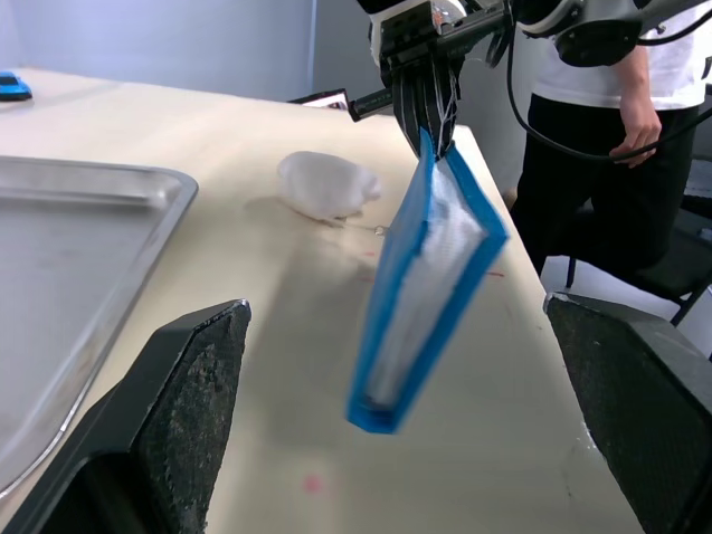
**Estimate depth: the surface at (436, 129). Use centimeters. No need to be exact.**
That's 25cm.

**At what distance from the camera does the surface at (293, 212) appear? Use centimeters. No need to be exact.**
About 38cm.

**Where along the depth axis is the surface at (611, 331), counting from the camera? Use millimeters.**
Around 76mm.

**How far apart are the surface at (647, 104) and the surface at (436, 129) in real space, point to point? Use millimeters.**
It comes to 836mm.

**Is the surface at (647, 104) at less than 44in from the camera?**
Yes

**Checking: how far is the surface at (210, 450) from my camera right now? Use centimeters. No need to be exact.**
I'd estimate 8cm.

